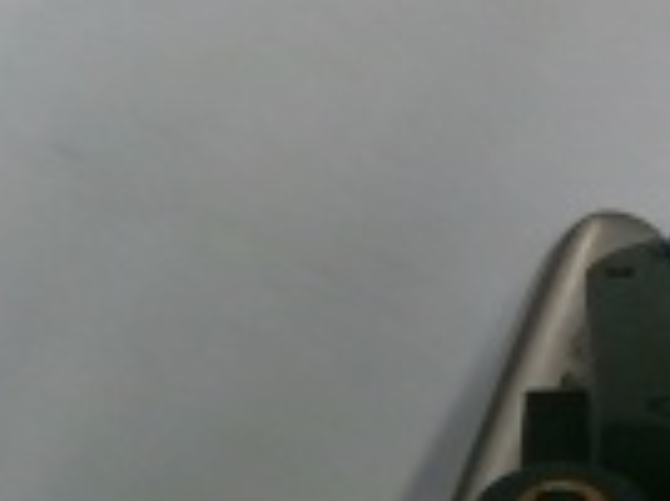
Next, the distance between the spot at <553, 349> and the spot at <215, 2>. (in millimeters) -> It's about 62 mm.
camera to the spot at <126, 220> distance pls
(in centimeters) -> Around 12.5 cm.
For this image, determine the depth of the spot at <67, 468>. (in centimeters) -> About 11.6 cm.
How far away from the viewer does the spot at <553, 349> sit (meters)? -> Approximately 0.101 m.
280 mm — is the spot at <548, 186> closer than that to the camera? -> Yes
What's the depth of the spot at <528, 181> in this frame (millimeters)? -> About 120 mm from the camera.
